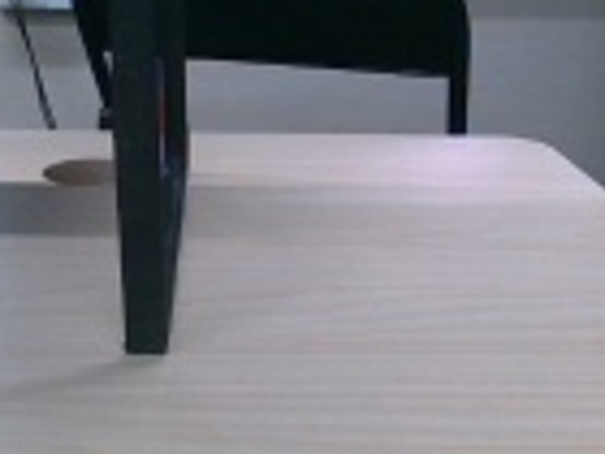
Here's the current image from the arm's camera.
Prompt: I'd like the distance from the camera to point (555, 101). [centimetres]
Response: 148 cm

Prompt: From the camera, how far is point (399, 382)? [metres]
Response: 0.19 m

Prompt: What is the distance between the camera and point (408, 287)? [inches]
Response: 10 in

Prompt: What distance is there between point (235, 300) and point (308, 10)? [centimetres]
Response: 71 cm

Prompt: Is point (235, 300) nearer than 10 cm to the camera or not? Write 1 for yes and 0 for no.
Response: 0

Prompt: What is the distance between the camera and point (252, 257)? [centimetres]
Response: 26 cm

